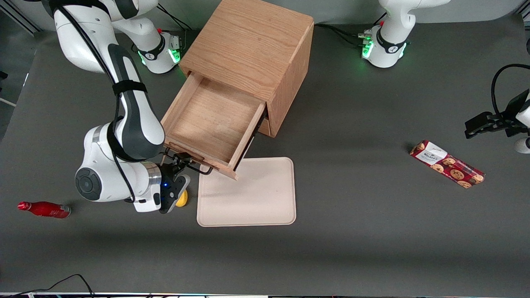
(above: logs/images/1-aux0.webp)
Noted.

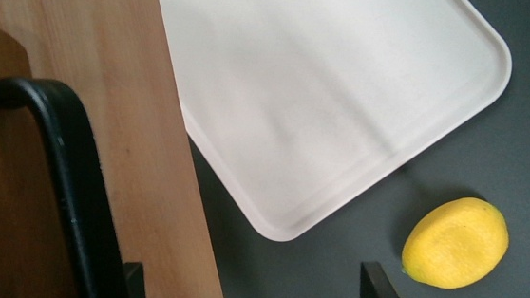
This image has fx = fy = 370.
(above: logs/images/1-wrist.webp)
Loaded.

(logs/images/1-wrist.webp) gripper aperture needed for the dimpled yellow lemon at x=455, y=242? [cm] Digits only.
8.1
